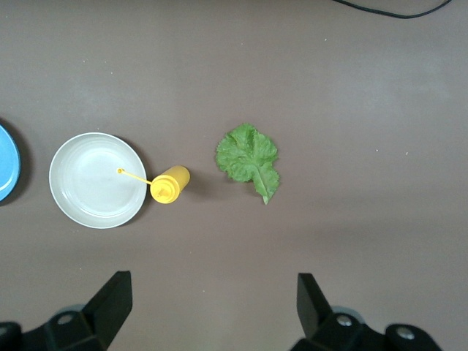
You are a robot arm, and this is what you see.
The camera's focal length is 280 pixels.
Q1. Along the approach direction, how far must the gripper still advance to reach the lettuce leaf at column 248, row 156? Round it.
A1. ~42 centimeters.

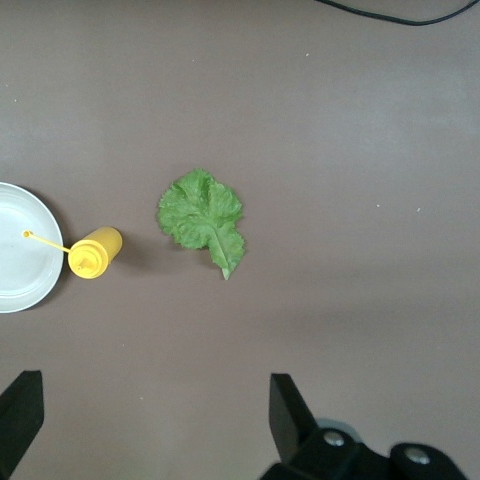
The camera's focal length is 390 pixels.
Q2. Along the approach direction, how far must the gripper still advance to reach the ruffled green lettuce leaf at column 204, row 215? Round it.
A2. ~42 centimeters.

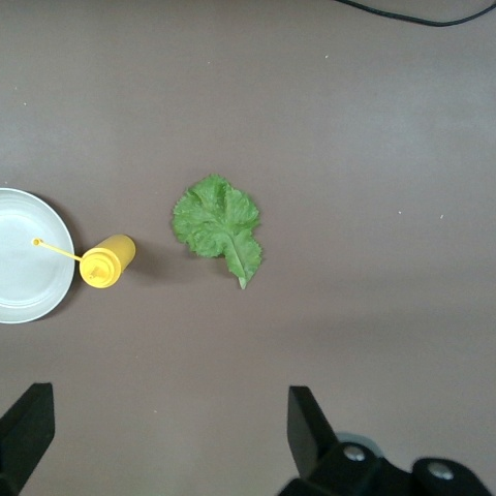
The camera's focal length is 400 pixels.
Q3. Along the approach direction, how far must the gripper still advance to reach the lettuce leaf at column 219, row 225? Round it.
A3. ~42 centimeters.

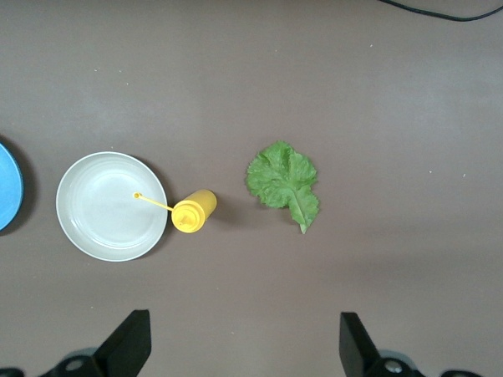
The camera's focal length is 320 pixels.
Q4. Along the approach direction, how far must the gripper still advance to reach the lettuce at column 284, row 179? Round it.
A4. ~42 centimeters.

